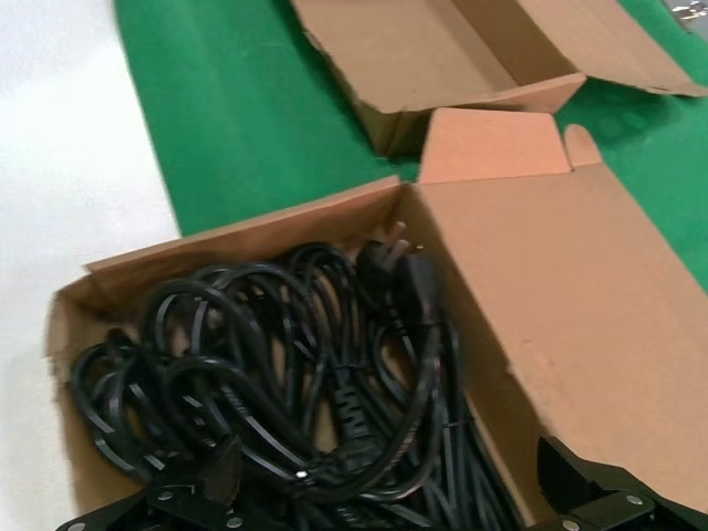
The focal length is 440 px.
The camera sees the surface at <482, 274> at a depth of 26 centimeters.
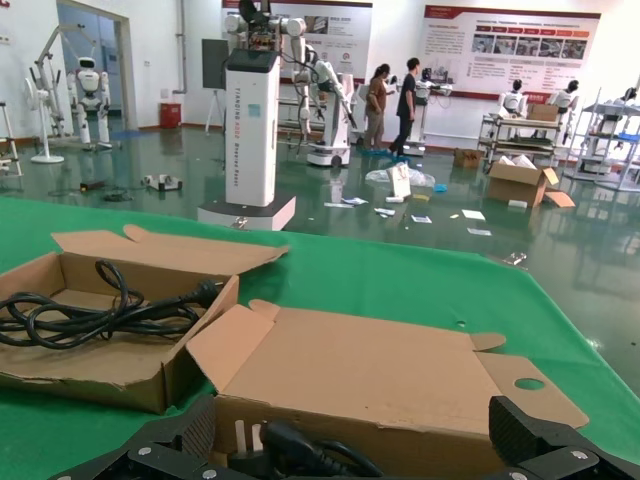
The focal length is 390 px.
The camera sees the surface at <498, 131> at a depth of 583 centimeters.
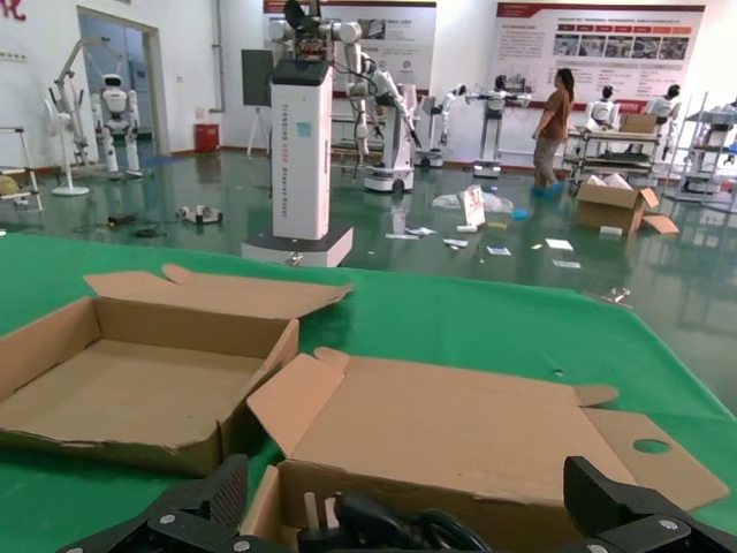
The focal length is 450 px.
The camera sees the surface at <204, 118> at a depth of 665 centimeters.
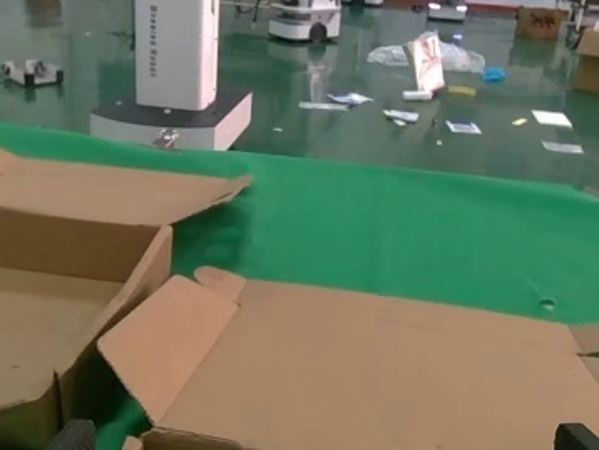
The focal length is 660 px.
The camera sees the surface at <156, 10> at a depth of 245 centimeters.
